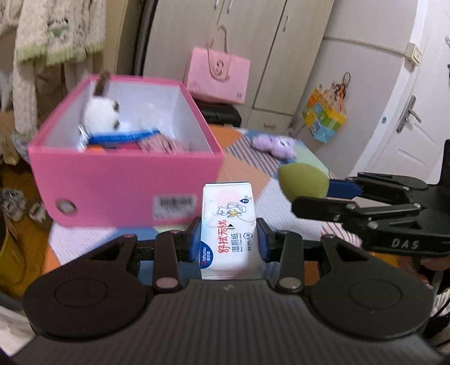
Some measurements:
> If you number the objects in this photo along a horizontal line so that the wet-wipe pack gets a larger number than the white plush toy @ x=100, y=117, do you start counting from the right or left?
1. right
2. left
2
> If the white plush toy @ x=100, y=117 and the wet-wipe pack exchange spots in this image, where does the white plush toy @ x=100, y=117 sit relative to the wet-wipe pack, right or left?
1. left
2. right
2
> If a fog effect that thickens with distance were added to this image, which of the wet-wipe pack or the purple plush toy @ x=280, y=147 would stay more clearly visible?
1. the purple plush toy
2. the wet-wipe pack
2
